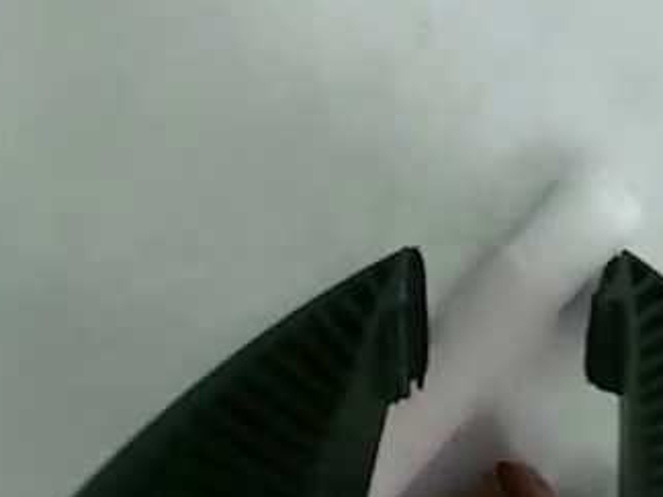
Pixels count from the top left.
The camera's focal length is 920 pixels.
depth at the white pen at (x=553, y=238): 147 mm
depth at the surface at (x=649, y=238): 145 mm
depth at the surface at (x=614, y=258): 139 mm
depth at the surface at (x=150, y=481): 99 mm
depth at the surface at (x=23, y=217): 170 mm
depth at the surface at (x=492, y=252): 151 mm
